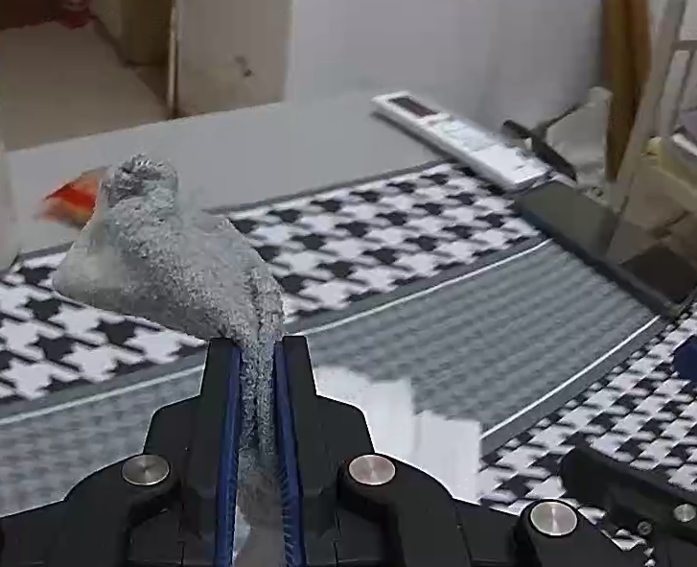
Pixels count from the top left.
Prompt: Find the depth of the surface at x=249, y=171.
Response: about 46.4 centimeters

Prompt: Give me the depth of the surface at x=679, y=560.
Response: about 12.9 centimeters

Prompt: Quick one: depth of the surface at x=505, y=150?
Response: about 51.8 centimeters

